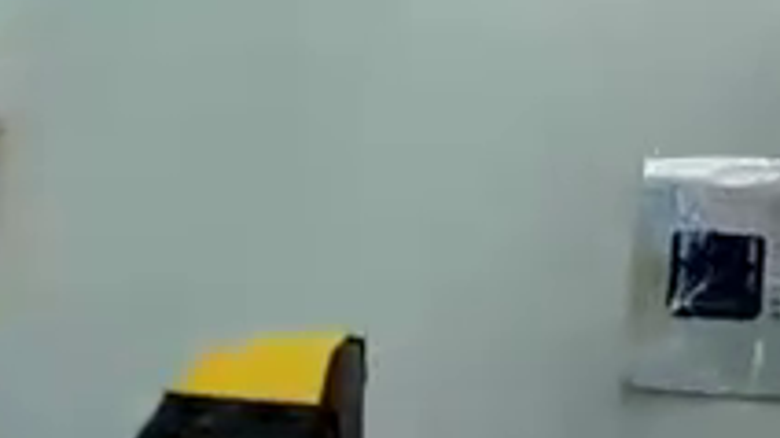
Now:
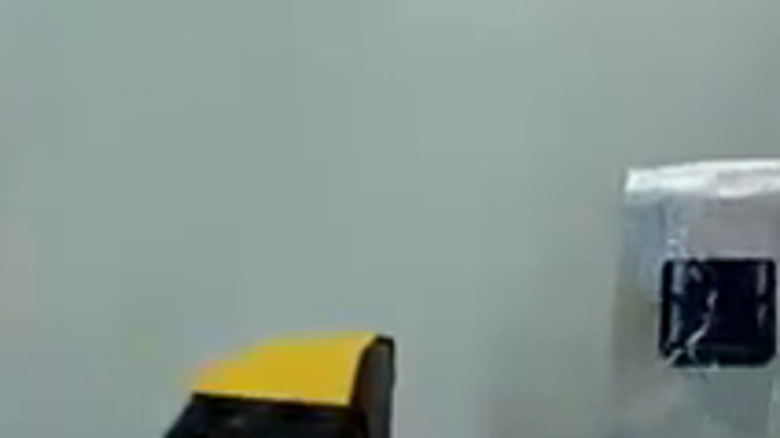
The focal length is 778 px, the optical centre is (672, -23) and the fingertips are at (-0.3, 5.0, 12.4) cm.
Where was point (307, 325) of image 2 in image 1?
[304, 315]
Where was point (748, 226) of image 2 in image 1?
[744, 209]
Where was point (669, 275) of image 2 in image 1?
[677, 243]
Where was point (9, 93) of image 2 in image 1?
[43, 49]
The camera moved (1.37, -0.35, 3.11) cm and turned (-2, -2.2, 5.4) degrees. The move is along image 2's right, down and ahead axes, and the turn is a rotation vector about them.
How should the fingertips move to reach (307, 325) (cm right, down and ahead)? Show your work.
Same point in image 1: (304, 315)
Lens distortion: too large to triangulate
Depth: about 14.7 cm
Right of the camera: about -8.1 cm
Down from the camera: about 7.8 cm
Offset = (right, down, depth) - fingertips = (-8.1, 7.8, 14.7) - (-0.3, 5.0, 12.4) = (-7.8, 2.8, 2.3) cm
Would closing now pinch that exact spot? no
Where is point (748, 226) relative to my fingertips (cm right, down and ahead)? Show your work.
Same point in image 1: (744, 209)
Lens distortion: small
Without the rotation = (744, 209) rotated by (2, 2.2, -5.4) degrees = (794, 172)
Shift in y = 172 - 226 = -54 px
Pixels from centre = 172 - (-23) = 195 px
Depth = (focal length * move down - pixels from centre * move ahead) / shift = (778 * (-0.35) - 195 * 3.11) / (-54) = (-272.3 - 606.45) / (-54) = -878.75 / (-54) = 16.3 cm
Right of the camera: about 1.7 cm
Down from the camera: about 5.4 cm
Offset = (right, down, depth) - fingertips = (1.7, 5.4, 16.3) - (-0.3, 5.0, 12.4) = (2.0, 0.4, 3.9) cm
Would closing now pinch that exact spot? no
